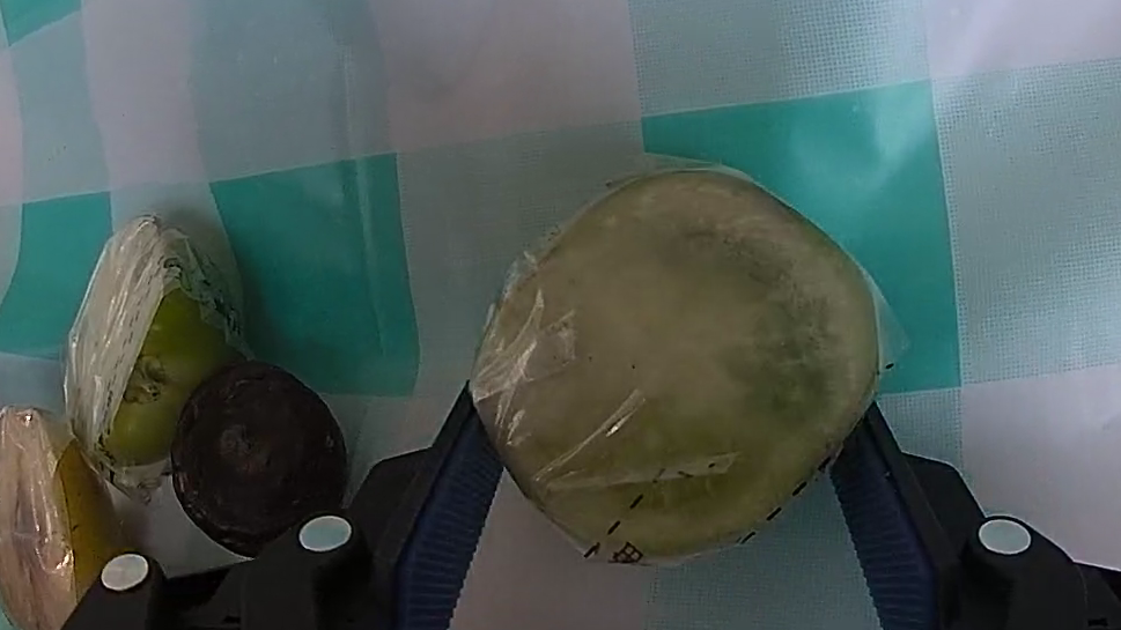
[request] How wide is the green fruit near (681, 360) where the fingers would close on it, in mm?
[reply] approx. 58 mm
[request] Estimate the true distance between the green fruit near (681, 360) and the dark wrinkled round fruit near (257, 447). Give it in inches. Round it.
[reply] approx. 4 in
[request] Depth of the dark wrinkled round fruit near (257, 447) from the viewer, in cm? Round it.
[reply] approx. 12 cm
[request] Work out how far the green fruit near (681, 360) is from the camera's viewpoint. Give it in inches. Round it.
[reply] approx. 4 in
